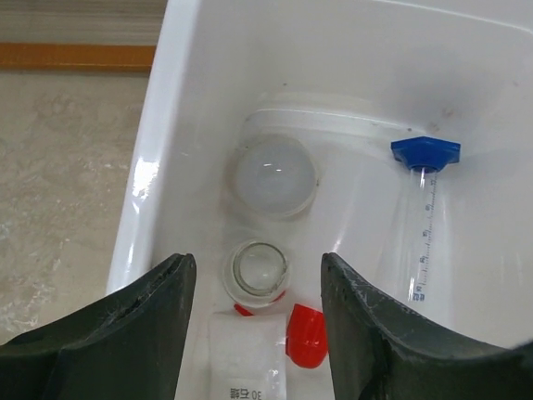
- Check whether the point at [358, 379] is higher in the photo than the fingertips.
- No.
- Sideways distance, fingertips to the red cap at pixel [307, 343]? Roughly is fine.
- Right by 3 centimeters.
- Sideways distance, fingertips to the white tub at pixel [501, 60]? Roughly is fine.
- Right by 15 centimeters.
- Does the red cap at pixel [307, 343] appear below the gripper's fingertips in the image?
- Yes.
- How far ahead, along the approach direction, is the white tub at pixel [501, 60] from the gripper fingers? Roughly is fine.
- 15 centimeters.
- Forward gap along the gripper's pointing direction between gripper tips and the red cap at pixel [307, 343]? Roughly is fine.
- 2 centimeters.
